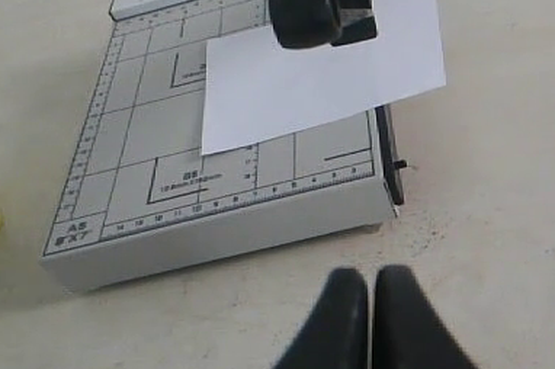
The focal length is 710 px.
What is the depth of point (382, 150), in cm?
34.5
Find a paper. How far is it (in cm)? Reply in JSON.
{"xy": [268, 92], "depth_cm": 39.8}
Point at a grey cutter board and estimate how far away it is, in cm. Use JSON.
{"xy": [148, 207], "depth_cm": 35.9}
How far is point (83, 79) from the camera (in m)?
0.53
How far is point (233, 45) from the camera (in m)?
0.44
